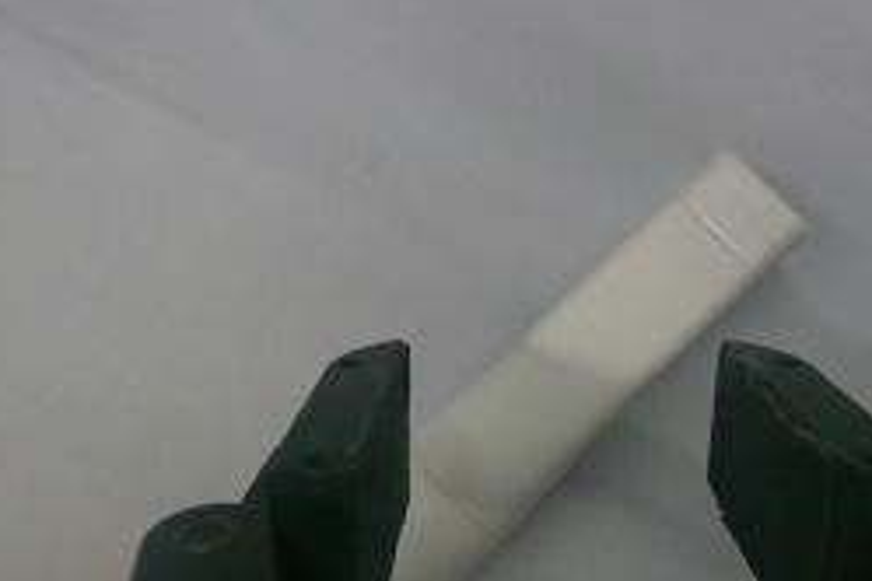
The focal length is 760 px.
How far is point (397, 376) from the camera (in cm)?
9.4
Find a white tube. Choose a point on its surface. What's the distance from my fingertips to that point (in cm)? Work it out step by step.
Where the fingertips would meet: at (556, 400), depth ≈ 11.2 cm
White tube: at (499, 442), depth ≈ 12.0 cm
Forward = object depth - fingertip depth = 12.0 - 11.2 = 0.8 cm
Right of the fingertips ≈ -0.8 cm
Down from the fingertips ≈ 0.7 cm
Total distance = √(forward² + right² + down²) = √(0.8² + (-0.8)² + 0.7²) = 1.3 cm
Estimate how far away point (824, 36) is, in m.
0.138
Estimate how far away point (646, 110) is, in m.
0.142
